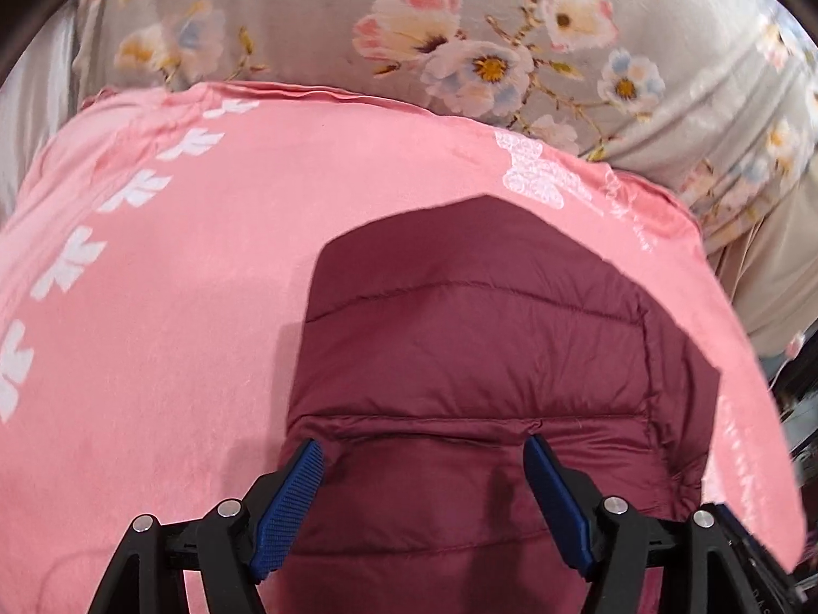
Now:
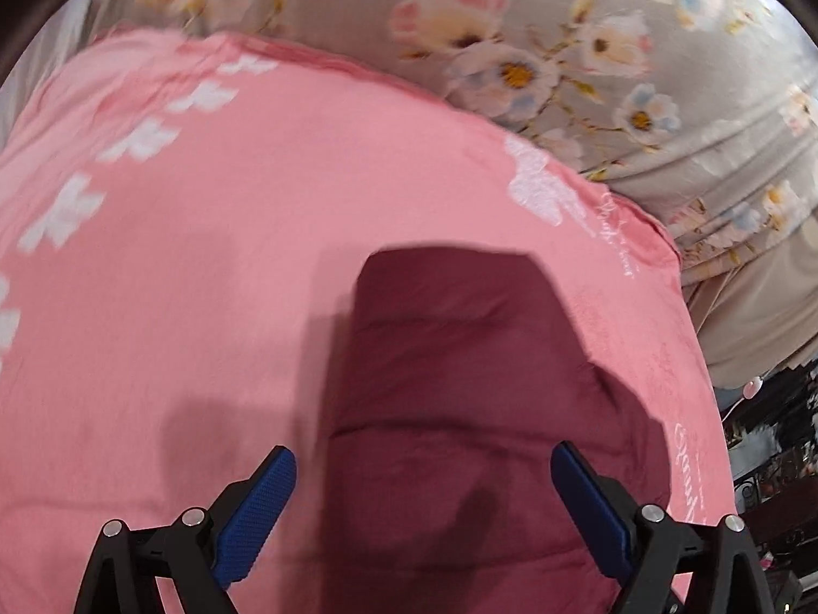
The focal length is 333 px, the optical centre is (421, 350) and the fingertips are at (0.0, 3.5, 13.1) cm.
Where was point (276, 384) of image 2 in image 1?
[254, 389]
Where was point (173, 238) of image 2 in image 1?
[166, 272]
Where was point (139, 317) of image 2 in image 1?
[135, 343]
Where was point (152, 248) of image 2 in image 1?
[148, 282]
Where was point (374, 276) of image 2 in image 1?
[323, 265]
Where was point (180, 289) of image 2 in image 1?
[170, 314]
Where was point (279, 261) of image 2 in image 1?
[259, 278]
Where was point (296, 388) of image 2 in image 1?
[272, 391]
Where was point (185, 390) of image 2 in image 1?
[172, 405]
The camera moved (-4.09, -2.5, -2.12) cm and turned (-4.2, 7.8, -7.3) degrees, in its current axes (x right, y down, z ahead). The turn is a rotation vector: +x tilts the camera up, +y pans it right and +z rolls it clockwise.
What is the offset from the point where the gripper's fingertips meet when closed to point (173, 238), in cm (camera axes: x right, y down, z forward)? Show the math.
Same point in image 1: (166, 272)
Lens distortion: too large to triangulate
Estimated depth ~ 21.4 cm
Right of the camera ~ -21.2 cm
Down from the camera ~ -9.5 cm
From the fingertips = (right, down, depth) - fingertips = (-21.2, -9.5, 21.4) - (0.0, 3.5, 13.1) = (-21.2, -13.0, 8.3) cm
Between the fingers? no
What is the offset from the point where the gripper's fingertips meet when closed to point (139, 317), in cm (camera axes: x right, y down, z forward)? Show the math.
Same point in image 1: (135, 343)
Lens distortion: too large to triangulate
Estimated depth ~ 17.6 cm
Right of the camera ~ -20.4 cm
Down from the camera ~ -2.4 cm
From the fingertips = (right, down, depth) - fingertips = (-20.4, -2.4, 17.6) - (0.0, 3.5, 13.1) = (-20.4, -5.9, 4.5) cm
Between the fingers? no
